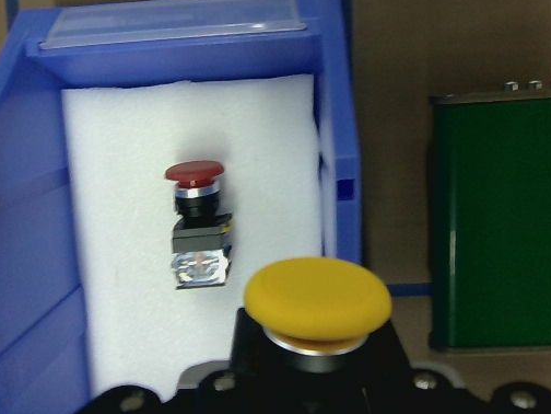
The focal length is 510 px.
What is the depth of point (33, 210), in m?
0.304
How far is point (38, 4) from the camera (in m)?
0.363
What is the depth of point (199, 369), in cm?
11.6
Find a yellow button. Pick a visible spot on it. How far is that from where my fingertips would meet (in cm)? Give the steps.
Where the fingertips would meet: pixel (318, 337), depth ≈ 16.0 cm
Yellow button: pixel (324, 300), depth ≈ 13.3 cm
Forward = object depth - fingertip depth = 13.3 - 16.0 = -2.7 cm
Right of the fingertips ≈ -0.1 cm
Down from the fingertips ≈ -1.9 cm
Straight-line distance = √(forward² + right² + down²) = √((-2.7)² + (-0.1)² + (-1.9)²) = 3.3 cm
